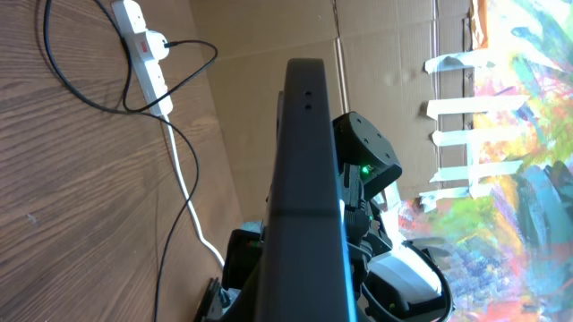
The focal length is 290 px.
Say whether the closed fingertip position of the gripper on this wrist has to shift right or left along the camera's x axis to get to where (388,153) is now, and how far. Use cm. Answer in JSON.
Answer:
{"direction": "right", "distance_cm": 8.8}

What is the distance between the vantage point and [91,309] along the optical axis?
35.0 centimetres

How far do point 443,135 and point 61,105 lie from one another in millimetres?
1067

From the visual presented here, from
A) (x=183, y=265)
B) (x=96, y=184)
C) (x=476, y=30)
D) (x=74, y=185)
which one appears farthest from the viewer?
(x=476, y=30)

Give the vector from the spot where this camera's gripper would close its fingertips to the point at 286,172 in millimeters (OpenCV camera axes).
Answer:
(1, -31, -22)

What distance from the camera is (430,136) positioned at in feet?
3.361

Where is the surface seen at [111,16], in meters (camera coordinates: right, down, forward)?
(-0.296, -0.244, 0.484)

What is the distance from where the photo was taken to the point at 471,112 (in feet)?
3.277

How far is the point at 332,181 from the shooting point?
71 mm

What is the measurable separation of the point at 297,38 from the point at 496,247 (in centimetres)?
112.0

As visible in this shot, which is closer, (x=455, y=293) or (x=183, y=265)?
(x=183, y=265)

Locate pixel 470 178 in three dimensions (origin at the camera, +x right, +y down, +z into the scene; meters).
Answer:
(0.680, 0.063, 1.073)

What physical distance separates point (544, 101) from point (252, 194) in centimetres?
107.6

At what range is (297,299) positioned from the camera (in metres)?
0.051

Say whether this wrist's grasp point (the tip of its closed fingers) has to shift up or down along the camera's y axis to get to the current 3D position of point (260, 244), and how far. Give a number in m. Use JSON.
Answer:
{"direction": "down", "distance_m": 0.026}

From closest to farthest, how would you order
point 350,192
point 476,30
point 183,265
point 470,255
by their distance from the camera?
point 350,192, point 183,265, point 476,30, point 470,255

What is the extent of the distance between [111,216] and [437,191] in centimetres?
106.2

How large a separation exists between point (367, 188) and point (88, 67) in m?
0.419

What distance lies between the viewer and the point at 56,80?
0.354m

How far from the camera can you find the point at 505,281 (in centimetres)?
120.3

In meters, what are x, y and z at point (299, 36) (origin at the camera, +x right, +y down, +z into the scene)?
(0.039, -0.403, 0.932)

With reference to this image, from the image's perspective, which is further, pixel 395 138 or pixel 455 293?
pixel 455 293

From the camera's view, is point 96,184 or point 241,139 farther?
point 241,139

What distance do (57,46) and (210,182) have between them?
0.519 metres

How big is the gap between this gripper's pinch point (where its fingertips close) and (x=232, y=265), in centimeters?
13.1

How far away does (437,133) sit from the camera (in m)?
1.022

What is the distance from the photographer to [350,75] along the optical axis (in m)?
0.966
